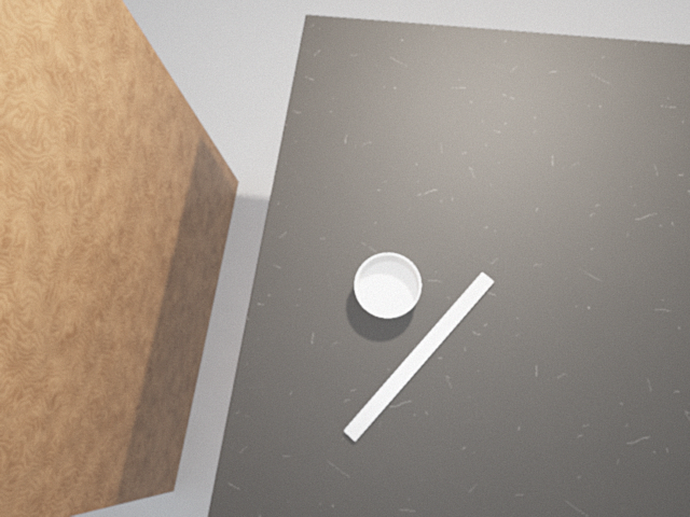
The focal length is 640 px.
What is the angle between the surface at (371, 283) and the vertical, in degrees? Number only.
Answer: 90
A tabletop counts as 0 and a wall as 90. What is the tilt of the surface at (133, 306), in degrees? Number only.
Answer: 90
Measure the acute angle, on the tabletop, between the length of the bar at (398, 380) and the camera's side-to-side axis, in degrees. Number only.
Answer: 48
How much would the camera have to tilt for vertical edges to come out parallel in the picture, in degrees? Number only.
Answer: 74
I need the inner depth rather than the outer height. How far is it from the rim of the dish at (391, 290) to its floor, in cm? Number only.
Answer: 2.5
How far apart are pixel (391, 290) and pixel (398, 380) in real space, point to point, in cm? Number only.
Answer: 12.3
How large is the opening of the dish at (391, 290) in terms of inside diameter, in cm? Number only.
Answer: 8.4
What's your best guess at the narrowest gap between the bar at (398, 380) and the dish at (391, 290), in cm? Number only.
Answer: 4.0
